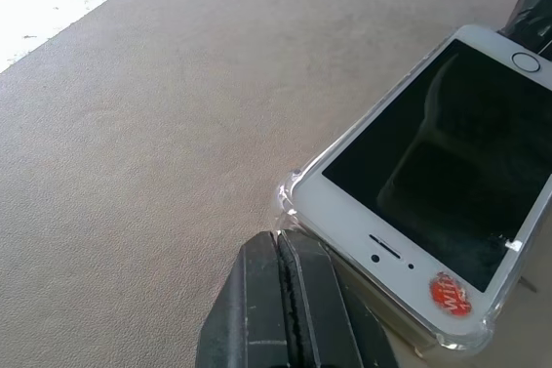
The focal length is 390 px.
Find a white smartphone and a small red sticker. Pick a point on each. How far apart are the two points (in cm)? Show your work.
White smartphone: at (442, 229), depth ≈ 9.9 cm
Small red sticker: at (449, 294), depth ≈ 9.0 cm
Offset in the image plane ≈ 1.5 cm
Depth offset = 9.9 - 9.0 = 0.9 cm
Straight-line distance = √(offset in the image plane² + depth offset²) = √(1.5² + 0.9²) = 1.7 cm
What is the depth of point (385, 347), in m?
0.062
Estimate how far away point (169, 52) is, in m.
0.142
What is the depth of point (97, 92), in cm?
12.7
